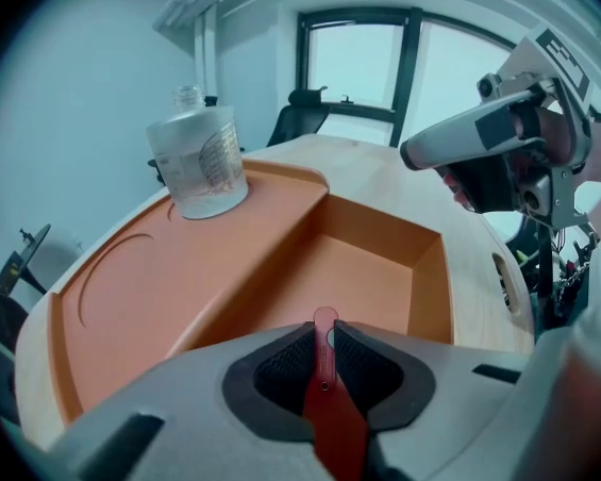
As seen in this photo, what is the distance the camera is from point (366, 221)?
152 mm

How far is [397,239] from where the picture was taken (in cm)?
14.7

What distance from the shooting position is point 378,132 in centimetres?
107.4

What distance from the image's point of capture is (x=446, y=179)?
0.098m

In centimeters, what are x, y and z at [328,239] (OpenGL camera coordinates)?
(3.3, 0.1, -18.8)

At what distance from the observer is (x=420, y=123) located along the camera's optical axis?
2.802 ft

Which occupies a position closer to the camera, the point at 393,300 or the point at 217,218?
the point at 217,218

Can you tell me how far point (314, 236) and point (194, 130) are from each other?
15.2 centimetres

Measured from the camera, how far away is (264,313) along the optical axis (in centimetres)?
13.3

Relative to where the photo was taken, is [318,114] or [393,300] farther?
[318,114]

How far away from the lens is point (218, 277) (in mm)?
80

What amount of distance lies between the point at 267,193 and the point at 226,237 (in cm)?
5.9

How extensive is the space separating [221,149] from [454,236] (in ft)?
1.116

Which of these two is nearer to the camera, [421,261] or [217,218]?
[217,218]

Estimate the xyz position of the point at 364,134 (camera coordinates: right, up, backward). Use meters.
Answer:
(0.517, 0.899, -1.145)

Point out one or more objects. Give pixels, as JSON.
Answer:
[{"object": "thin red utility knife", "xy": [334, 410]}]

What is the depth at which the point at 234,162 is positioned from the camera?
0.110 m

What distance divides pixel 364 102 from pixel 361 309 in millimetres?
1519
